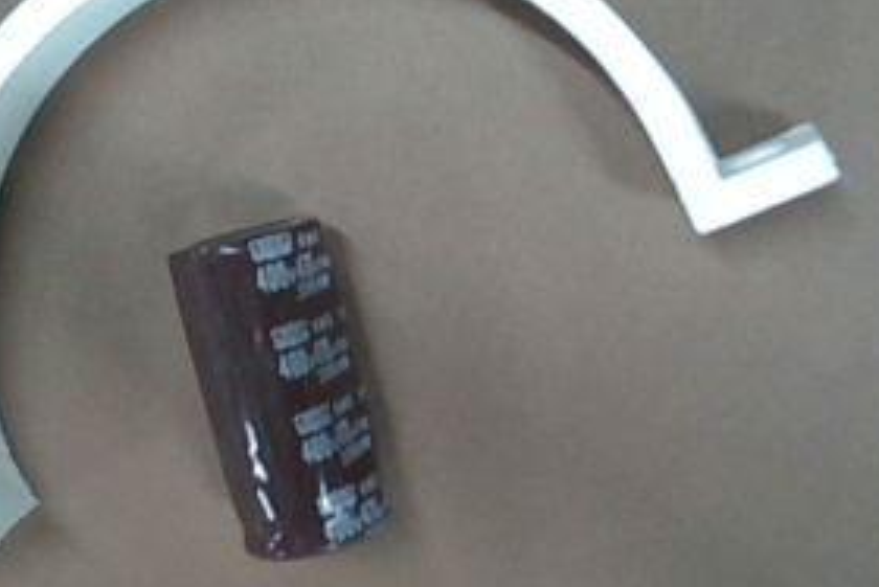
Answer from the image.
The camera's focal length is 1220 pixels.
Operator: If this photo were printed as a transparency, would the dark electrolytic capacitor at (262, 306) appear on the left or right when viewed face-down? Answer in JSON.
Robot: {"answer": "right"}
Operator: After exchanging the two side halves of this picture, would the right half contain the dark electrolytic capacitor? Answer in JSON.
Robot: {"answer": "yes"}
